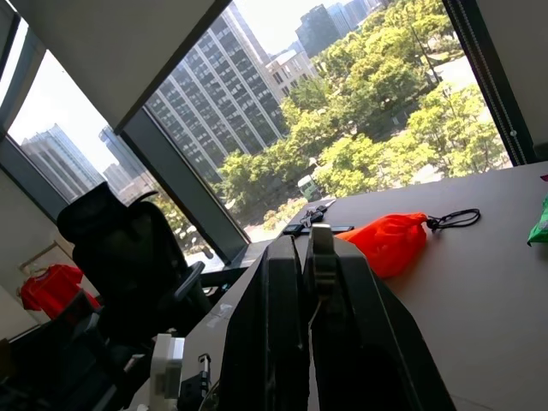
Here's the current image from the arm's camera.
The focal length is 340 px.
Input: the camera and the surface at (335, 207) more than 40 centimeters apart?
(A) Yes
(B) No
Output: (A) Yes
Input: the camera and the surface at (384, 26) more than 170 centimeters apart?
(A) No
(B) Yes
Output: (A) No
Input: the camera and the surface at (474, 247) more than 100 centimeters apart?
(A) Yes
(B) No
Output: (B) No
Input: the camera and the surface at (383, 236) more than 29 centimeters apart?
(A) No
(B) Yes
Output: (B) Yes
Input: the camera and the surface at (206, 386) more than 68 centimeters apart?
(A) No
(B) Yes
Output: (A) No
